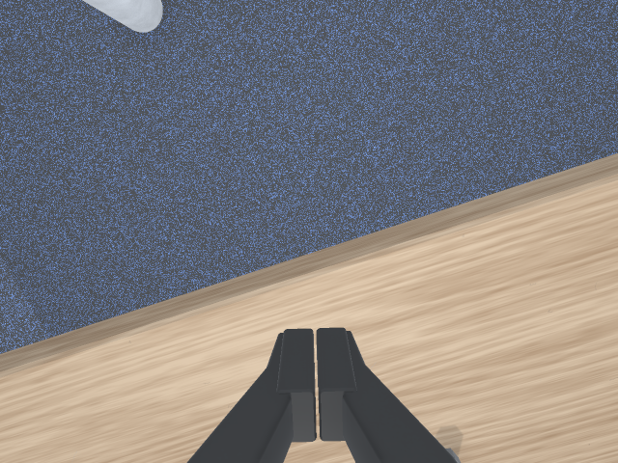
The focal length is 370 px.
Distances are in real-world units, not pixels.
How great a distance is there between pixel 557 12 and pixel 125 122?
0.933m

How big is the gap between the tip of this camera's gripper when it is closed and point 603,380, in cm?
15.5

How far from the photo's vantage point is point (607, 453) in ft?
0.616

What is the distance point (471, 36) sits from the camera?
2.496 ft

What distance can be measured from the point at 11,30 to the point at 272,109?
0.550 meters

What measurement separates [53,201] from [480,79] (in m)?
0.986

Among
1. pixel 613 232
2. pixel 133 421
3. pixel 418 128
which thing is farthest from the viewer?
pixel 418 128

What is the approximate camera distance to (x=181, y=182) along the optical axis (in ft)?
2.737

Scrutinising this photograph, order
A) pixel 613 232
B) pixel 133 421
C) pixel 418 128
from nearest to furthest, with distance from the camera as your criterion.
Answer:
pixel 613 232
pixel 133 421
pixel 418 128

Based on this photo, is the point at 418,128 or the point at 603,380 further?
the point at 418,128

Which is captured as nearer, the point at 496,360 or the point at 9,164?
the point at 496,360

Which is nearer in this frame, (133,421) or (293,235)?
(133,421)

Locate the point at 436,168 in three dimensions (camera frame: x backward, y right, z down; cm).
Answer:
(-83.2, 29.0, -14.3)

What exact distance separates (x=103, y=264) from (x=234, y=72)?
54.5 cm

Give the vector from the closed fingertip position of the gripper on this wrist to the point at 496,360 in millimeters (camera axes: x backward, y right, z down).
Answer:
(-57, 86, 23)

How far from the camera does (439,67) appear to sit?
0.776 metres

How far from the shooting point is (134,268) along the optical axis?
887 mm

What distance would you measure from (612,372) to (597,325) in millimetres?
28

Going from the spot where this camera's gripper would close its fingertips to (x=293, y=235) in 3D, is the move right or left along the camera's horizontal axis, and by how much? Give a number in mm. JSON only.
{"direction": "left", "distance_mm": 40}

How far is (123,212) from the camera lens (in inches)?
33.50

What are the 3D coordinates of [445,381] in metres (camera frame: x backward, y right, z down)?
(-0.175, 0.065, 0.072)

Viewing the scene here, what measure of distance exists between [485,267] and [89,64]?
0.888 meters

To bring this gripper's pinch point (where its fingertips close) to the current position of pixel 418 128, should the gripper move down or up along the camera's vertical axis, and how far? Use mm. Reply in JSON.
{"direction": "up", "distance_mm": 264}

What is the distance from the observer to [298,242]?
0.875m

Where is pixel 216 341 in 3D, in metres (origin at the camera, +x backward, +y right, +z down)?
(-0.168, -0.042, 0.051)

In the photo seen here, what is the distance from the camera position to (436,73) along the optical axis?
77.9 centimetres

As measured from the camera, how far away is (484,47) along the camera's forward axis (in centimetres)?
76.7
